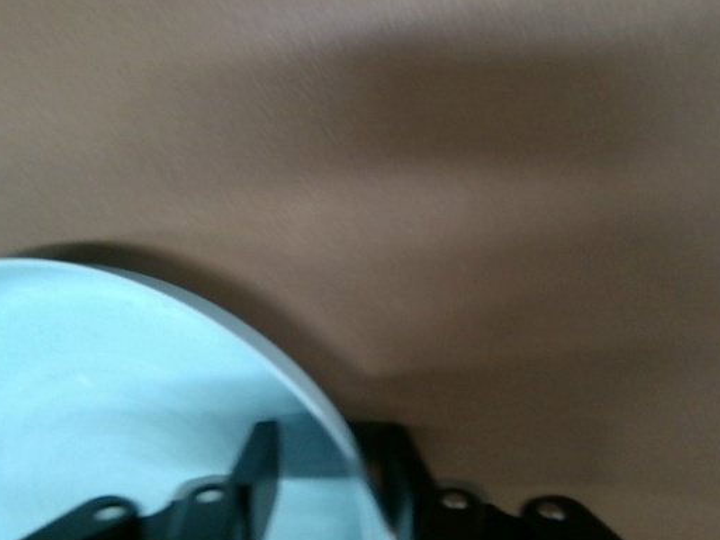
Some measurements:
Along the camera's viewing axis, the surface at column 258, row 125 is 0.132 m out.
The surface at column 550, row 537 and the surface at column 305, row 273 sit about 0.081 m from each other.
The direct distance between the surface at column 120, row 494 and the surface at column 258, row 125 works out to 0.116 m.
The image puts the surface at column 213, row 286 at a depth of 0.149 m.
distance from the surface at column 213, row 286 to the surface at column 262, row 21 is roughly 0.068 m
Between the surface at column 550, row 537 and the surface at column 262, row 21, the nearer to the camera turns out to be the surface at column 550, row 537.
The distance from the camera to the surface at column 305, row 273 is 0.141 m.
The surface at column 120, row 494 appears at a camera distance of 0.163 m.
